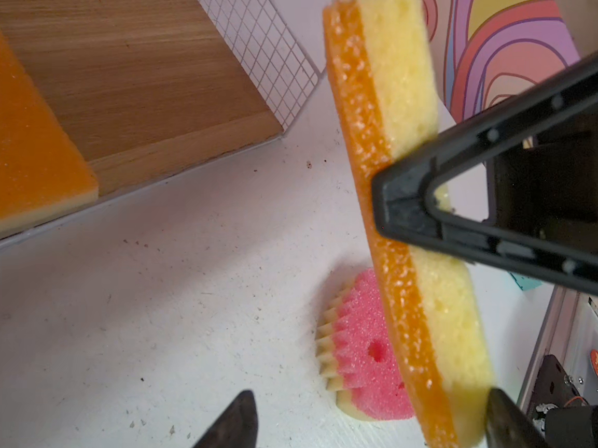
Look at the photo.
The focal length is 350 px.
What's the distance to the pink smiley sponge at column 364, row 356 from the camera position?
245 mm
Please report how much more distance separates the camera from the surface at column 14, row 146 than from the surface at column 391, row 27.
133 mm
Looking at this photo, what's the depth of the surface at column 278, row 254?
288 mm
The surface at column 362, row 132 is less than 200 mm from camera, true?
yes
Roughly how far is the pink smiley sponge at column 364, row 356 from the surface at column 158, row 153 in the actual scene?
194 mm
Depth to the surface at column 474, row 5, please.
489 mm
